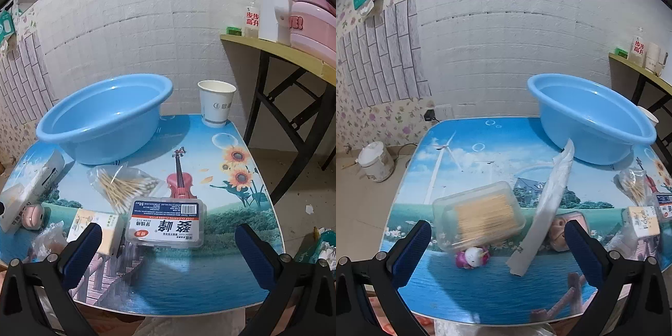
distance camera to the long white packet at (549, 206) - 15.6 cm
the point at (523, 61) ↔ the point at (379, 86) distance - 82.6 cm
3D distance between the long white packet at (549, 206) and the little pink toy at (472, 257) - 9.3 cm
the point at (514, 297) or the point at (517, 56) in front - the point at (514, 297)
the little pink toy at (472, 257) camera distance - 13.3 cm
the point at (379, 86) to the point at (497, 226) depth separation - 46.6 cm
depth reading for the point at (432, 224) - 17.4 cm
